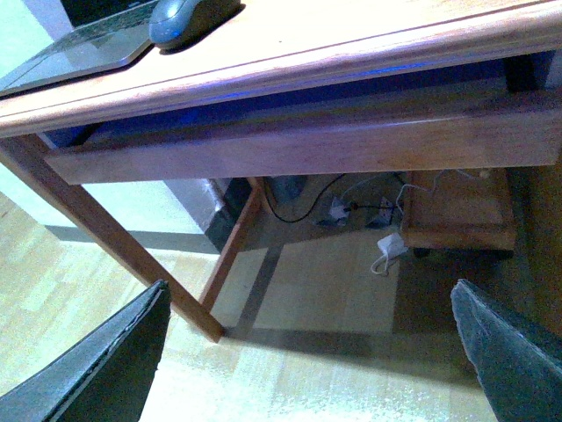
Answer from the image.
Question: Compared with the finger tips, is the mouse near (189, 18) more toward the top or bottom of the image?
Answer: Top

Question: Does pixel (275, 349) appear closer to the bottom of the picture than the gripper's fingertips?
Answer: Yes

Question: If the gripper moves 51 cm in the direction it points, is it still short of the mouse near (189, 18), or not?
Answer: No

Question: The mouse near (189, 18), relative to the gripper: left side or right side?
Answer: Left

